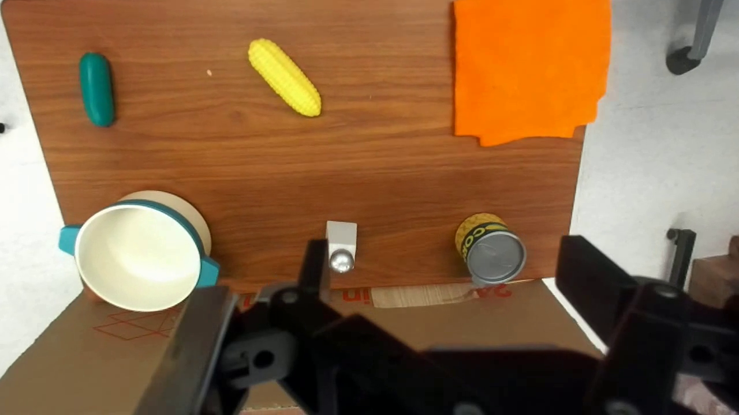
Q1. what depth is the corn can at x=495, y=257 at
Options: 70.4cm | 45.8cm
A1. 45.8cm

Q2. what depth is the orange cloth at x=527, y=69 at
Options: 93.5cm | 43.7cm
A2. 43.7cm

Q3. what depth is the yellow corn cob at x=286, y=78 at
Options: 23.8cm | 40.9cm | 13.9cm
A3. 40.9cm

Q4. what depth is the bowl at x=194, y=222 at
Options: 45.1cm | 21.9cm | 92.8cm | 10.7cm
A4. 45.1cm

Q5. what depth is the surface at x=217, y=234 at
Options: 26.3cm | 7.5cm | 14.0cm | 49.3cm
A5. 49.3cm

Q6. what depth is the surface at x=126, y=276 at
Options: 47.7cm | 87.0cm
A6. 47.7cm

